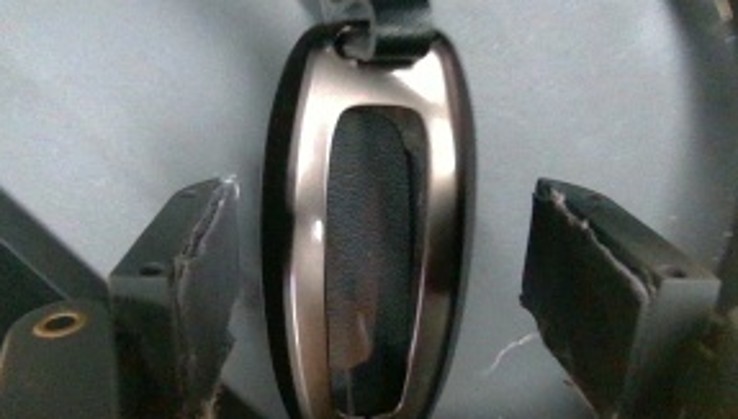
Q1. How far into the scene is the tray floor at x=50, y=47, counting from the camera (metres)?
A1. 0.109 m

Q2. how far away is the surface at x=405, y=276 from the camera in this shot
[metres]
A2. 0.111 m

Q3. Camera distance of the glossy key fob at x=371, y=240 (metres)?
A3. 0.109 m

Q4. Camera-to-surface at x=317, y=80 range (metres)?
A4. 0.099 m

